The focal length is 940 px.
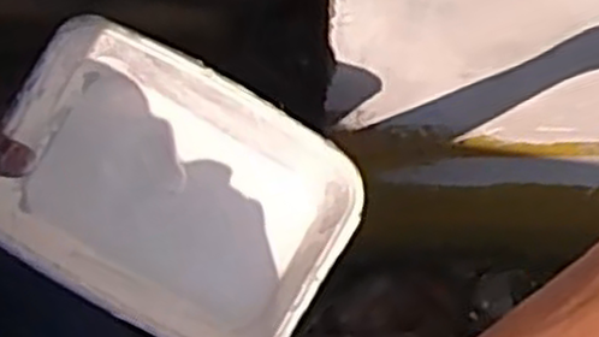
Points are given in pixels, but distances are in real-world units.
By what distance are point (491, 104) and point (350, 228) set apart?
229mm

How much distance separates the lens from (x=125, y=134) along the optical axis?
512 mm

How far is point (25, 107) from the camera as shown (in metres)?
0.465

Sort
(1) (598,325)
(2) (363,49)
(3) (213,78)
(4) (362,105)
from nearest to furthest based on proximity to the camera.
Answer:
(1) (598,325) < (3) (213,78) < (2) (363,49) < (4) (362,105)

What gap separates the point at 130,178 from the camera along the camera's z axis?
51.1 centimetres

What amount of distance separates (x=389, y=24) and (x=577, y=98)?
0.192 meters

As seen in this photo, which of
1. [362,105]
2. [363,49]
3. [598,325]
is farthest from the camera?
[362,105]

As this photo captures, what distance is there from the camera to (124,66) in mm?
496

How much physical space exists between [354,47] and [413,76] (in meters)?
0.065

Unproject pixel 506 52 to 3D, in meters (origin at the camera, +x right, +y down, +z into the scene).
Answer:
(0.122, -0.068, 0.552)

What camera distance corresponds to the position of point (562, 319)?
343 mm

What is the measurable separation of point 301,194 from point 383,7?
0.111m

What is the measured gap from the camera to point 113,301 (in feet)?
1.512

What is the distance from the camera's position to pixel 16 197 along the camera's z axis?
50.2 cm

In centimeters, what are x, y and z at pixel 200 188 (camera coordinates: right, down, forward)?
(-5.4, 1.1, 51.4)

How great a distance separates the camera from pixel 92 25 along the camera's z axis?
0.470 metres

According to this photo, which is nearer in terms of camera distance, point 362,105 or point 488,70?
point 488,70

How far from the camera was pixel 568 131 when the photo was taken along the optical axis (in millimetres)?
718

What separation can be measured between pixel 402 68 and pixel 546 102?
0.127 m

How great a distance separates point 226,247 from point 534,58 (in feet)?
0.693

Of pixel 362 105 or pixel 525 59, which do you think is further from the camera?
pixel 362 105

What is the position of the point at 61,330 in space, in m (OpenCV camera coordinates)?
(-0.133, 0.091, 0.529)

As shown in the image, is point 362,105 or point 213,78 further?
point 362,105
